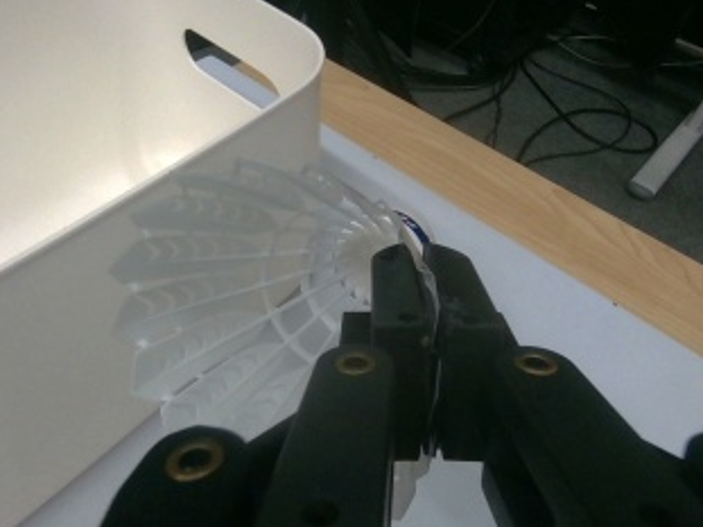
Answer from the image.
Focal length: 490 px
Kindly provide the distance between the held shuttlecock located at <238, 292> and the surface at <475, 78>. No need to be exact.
roughly 1504 mm

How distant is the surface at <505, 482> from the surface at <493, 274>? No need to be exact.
That's roughly 262 mm.

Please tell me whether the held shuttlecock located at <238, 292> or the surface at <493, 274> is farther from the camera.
The surface at <493, 274>, by depth.

